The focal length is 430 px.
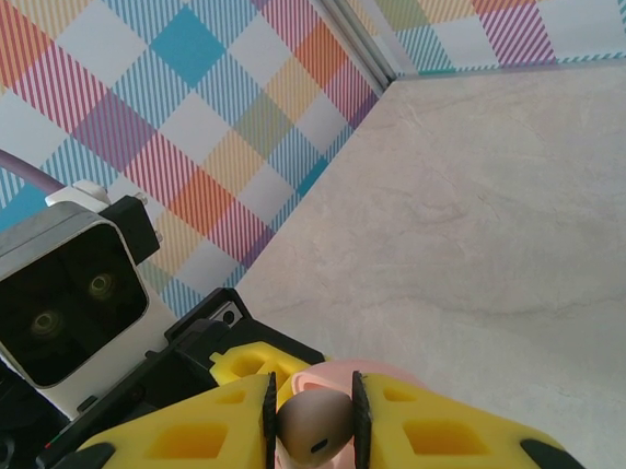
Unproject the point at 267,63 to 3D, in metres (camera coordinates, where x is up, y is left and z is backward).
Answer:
(0.296, 0.079, -0.741)

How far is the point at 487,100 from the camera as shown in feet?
2.00

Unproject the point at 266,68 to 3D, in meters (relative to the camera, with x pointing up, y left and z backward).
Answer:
(0.288, 0.081, -0.742)

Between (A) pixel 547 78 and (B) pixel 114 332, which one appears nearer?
(B) pixel 114 332

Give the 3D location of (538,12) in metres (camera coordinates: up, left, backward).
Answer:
(0.283, -0.287, -0.545)

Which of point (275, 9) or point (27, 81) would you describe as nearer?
point (27, 81)

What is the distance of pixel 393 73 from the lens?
849 mm

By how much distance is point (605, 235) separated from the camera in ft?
1.29

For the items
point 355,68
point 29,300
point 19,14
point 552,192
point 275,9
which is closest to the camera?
point 29,300

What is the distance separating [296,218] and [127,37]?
37.6cm

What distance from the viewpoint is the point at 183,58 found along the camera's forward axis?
665mm

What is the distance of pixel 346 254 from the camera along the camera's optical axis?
0.60 m

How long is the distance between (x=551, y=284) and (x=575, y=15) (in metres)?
0.35

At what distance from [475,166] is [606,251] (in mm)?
201

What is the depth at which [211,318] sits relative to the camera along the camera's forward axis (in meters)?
0.18

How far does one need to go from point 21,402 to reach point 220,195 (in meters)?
0.56

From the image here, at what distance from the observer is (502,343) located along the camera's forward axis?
0.40 meters

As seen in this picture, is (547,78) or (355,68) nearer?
(547,78)

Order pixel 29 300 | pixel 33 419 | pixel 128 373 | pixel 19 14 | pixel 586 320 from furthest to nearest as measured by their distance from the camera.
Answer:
pixel 19 14 > pixel 586 320 > pixel 33 419 > pixel 128 373 > pixel 29 300

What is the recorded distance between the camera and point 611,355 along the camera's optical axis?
33.7 centimetres

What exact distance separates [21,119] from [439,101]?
60.8 centimetres

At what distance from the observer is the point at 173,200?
708mm

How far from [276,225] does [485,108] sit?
0.42m
